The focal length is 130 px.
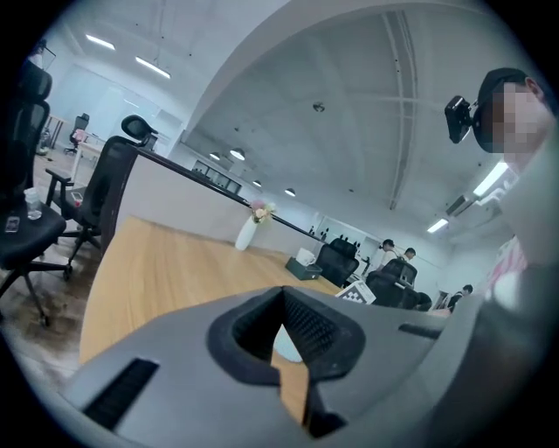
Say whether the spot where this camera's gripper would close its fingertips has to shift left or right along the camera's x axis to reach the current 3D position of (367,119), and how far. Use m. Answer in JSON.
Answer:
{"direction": "right", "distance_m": 1.754}

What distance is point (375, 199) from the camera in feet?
14.76

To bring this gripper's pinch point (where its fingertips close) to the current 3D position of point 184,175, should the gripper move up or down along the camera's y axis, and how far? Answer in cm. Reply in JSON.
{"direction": "up", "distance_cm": 24.9}

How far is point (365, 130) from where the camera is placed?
2234mm

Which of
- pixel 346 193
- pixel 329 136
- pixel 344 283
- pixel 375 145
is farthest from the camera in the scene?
pixel 346 193

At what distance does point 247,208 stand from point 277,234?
1.195 ft

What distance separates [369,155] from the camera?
2850 mm

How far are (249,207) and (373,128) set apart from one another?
3.12 m

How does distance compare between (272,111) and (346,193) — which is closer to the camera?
(272,111)

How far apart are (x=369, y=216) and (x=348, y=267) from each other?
4129 millimetres

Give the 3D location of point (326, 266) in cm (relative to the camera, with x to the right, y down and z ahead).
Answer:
(58.6, 56.5, 155.4)

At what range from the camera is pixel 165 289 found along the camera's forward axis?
0.23m

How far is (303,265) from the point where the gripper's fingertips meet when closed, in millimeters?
699

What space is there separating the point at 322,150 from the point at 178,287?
4465 mm

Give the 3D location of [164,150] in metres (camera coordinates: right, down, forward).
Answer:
(-3.696, -2.273, 3.112)

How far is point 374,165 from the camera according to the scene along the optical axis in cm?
307.2

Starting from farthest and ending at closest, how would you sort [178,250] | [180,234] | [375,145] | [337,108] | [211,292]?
[375,145] → [337,108] → [180,234] → [178,250] → [211,292]

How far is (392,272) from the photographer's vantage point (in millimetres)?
889

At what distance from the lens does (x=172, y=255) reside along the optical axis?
13.58 inches

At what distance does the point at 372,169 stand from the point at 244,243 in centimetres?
420.5

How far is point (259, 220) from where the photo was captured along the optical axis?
638 mm

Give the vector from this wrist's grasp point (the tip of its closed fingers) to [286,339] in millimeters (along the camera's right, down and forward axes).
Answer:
(7, 213, 129)

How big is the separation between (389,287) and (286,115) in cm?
408.3

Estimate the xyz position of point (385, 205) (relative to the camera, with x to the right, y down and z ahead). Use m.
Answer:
(4.097, -0.633, 4.260)

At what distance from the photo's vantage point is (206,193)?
0.56 m

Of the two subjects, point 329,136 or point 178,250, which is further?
point 329,136
